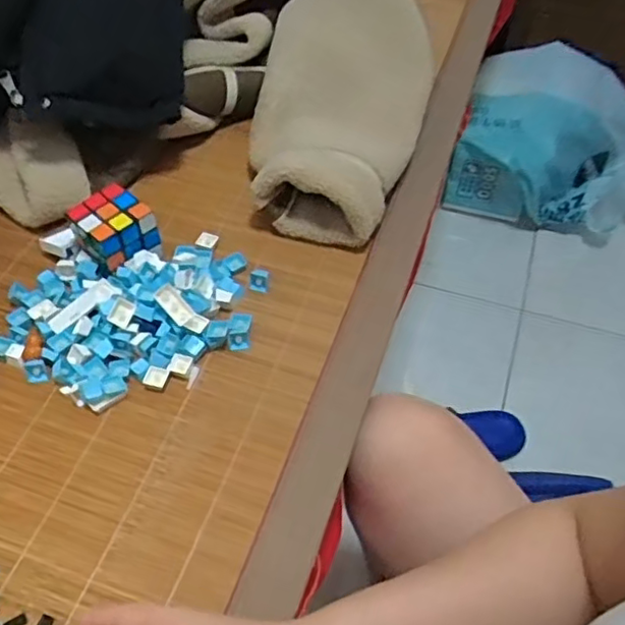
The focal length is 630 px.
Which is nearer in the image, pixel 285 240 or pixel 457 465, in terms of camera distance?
pixel 457 465

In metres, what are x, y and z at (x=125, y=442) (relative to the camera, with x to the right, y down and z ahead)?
(-0.153, 0.106, 0.503)

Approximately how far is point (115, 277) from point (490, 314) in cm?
84.7

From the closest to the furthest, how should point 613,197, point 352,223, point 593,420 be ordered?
point 352,223
point 593,420
point 613,197

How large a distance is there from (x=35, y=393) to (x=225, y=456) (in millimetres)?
179

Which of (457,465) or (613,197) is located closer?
(457,465)

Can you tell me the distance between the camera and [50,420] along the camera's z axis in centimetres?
51.3

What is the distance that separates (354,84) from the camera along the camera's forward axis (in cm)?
73.5

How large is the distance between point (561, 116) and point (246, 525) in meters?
1.112

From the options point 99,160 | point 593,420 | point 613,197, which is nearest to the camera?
point 99,160

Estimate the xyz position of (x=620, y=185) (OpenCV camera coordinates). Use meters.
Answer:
(0.667, -0.273, 1.402)

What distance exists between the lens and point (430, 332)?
4.232 ft

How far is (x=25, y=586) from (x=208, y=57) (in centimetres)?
59.0

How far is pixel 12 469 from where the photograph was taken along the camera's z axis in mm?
486

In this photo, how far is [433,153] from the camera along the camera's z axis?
2.753 feet

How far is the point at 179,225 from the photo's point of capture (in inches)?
26.13

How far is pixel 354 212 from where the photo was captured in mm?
608

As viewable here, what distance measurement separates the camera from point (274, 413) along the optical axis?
0.518 m

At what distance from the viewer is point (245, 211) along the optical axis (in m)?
0.682

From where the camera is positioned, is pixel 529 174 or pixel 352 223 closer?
pixel 352 223

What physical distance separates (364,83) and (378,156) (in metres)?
0.114

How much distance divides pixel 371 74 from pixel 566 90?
2.374ft

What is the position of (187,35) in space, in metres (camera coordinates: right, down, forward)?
(-0.148, -0.326, 0.762)
